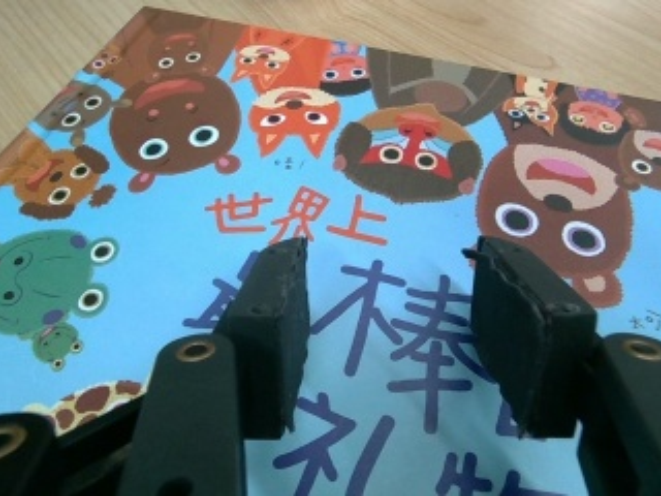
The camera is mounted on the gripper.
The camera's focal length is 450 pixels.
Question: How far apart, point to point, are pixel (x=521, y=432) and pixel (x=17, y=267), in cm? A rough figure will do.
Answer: ~13cm

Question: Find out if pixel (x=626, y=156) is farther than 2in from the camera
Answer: yes

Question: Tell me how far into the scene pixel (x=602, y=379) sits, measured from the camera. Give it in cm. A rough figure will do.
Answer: ~6cm

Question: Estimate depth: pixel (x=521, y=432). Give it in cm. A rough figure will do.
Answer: ~7cm

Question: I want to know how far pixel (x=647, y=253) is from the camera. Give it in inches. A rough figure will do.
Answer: ~5in

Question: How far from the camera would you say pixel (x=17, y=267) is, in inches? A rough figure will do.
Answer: ~5in

